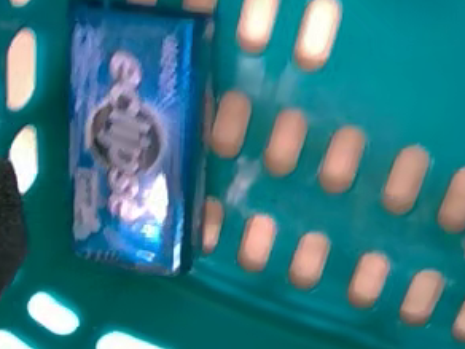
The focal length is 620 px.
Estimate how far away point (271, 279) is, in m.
0.21
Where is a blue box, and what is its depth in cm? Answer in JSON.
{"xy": [140, 59], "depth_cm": 17.0}
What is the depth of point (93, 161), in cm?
18.0
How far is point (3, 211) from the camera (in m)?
0.11
